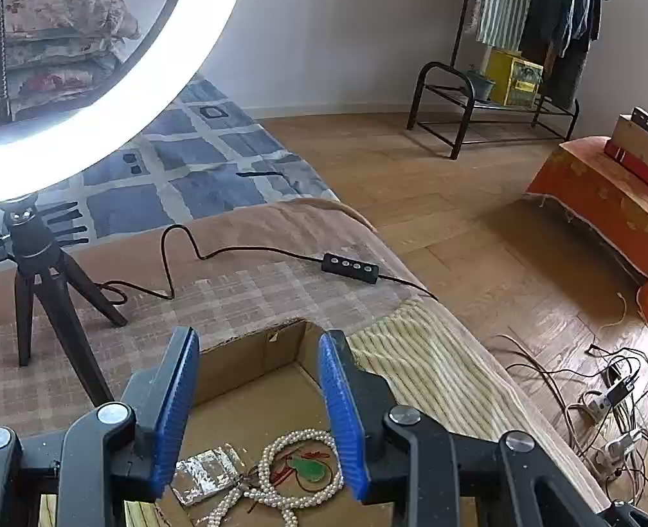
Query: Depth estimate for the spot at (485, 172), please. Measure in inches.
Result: About 65.8 in
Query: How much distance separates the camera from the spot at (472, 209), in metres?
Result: About 1.384 m
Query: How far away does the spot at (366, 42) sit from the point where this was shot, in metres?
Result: About 1.681 m
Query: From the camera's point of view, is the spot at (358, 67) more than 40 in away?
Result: Yes
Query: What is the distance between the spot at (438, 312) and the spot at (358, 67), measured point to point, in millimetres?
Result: About 1636 mm
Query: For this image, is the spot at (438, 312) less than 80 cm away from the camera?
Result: Yes
